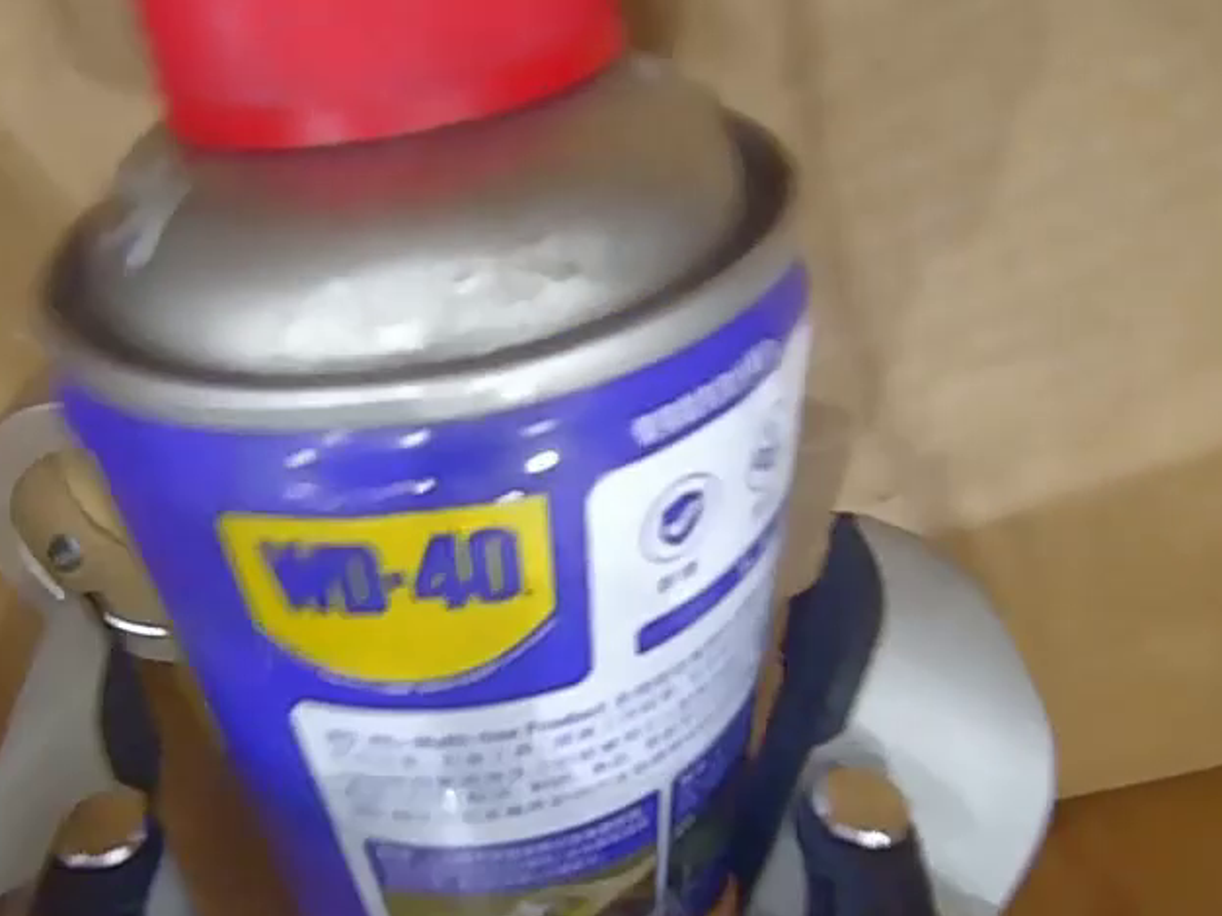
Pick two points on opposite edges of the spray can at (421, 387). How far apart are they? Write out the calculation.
Real size ≈ 5.1 cm
Edge pixels: (61, 387), (800, 387)
Apparent size = 800 - 61 = 739 px
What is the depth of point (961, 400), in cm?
11.5
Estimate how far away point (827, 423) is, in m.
0.119
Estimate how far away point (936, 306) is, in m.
0.106
